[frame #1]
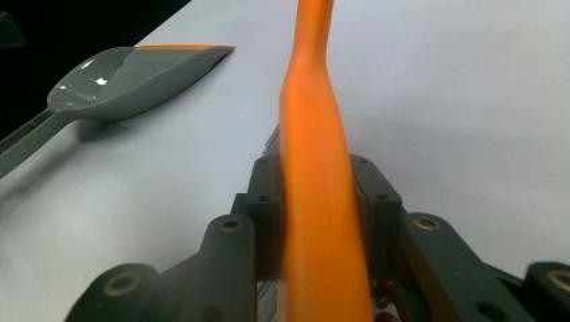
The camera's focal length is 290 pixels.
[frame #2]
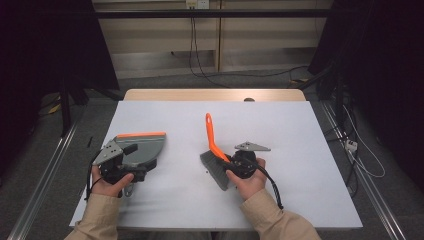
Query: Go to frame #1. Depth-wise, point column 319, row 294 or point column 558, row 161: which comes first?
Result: point column 319, row 294
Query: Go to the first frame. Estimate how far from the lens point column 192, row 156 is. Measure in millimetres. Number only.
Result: 212
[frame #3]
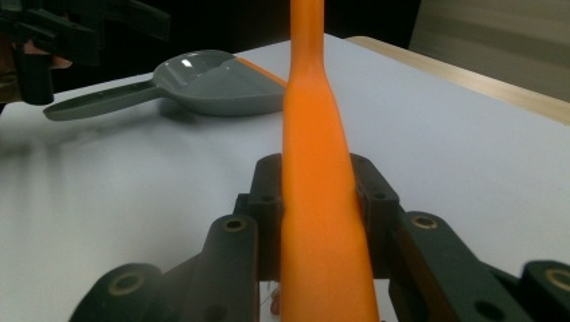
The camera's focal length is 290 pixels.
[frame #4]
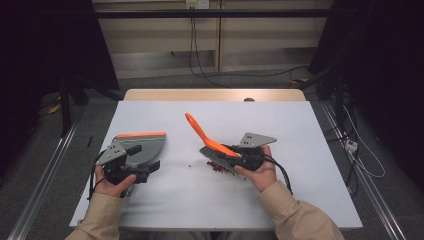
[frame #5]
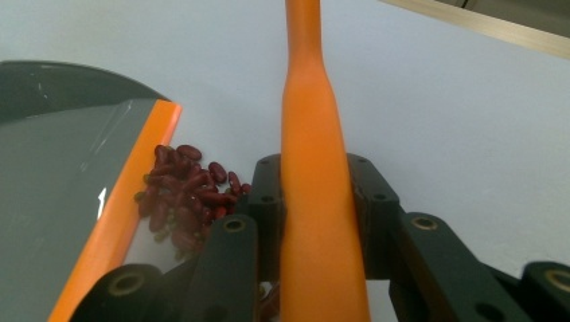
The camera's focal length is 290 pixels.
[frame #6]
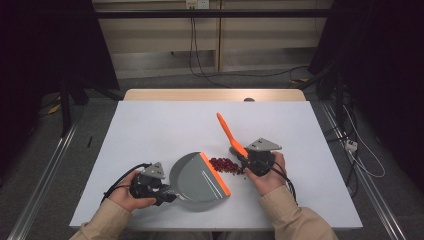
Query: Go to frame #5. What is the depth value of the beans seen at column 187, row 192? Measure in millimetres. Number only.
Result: 156
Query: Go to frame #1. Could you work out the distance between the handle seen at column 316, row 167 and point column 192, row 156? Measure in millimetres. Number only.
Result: 147
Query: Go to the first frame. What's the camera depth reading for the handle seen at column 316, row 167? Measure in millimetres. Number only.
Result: 86
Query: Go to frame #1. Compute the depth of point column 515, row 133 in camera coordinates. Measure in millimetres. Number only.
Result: 140
